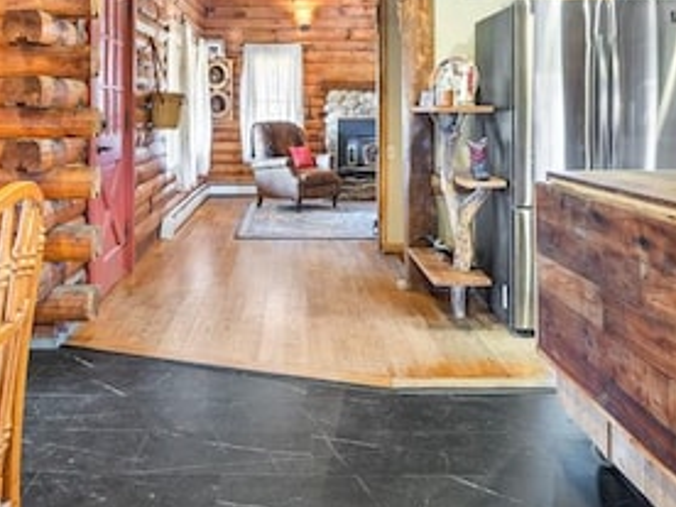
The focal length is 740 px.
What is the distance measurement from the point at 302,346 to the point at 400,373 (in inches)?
21.8

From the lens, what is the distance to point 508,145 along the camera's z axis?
155 inches

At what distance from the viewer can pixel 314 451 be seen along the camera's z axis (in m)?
2.59

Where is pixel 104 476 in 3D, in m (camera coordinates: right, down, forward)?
(-0.74, 0.69, 2.37)

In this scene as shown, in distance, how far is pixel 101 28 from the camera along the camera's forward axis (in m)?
4.09

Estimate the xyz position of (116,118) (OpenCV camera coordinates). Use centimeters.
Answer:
(-152, -92, 484)

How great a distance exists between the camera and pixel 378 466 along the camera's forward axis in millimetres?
2507

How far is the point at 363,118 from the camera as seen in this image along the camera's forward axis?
33.6ft

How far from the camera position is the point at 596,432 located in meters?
2.35

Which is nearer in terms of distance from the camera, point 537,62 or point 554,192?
point 554,192

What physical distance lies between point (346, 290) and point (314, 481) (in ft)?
8.02

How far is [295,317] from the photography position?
4.13 m

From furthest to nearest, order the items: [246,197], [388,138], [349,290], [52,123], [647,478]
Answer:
[246,197], [388,138], [349,290], [52,123], [647,478]

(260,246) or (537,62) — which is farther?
(260,246)

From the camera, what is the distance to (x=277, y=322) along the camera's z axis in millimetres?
4031

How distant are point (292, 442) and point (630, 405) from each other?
1139 mm

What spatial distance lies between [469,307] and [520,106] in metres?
1.24

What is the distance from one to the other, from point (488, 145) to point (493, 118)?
0.55 feet

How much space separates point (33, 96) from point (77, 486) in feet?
6.29

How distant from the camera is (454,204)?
420 cm

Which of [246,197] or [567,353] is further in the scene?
[246,197]

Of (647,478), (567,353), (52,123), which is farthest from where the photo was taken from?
(52,123)

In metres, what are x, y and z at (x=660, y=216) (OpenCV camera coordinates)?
(0.74, -0.10, 1.79)
